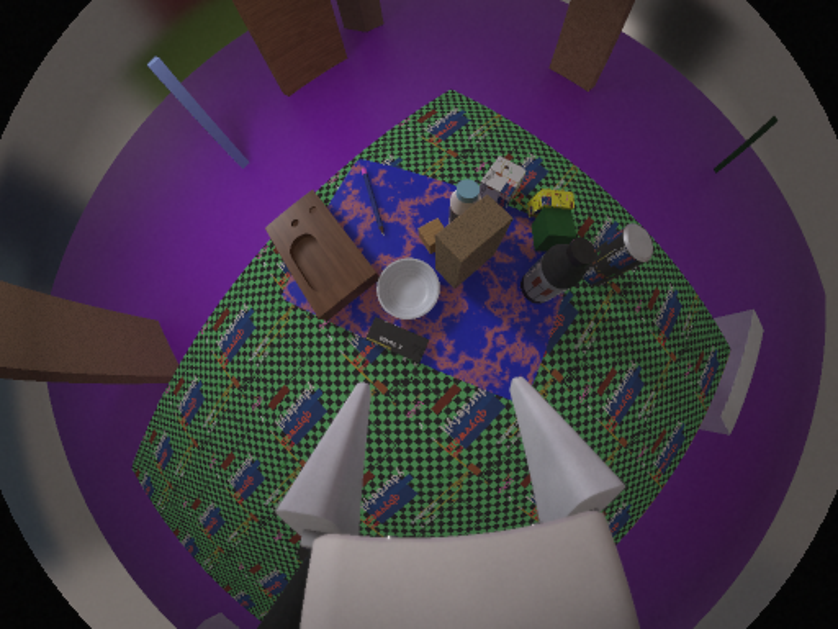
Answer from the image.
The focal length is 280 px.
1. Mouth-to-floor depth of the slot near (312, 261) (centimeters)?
1.2 cm.
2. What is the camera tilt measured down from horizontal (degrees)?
80°.
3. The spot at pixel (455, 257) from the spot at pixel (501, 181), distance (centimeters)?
18.6 cm.
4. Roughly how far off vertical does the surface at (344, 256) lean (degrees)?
89°.
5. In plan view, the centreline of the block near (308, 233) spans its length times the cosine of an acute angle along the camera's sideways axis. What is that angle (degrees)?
52°.
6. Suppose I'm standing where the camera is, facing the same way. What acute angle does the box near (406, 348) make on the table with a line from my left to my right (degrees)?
23°.
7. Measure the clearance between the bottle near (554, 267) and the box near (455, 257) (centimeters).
5.5 cm.
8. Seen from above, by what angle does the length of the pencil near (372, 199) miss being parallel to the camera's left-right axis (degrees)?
73°.
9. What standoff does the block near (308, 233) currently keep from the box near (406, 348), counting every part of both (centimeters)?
4.3 cm.
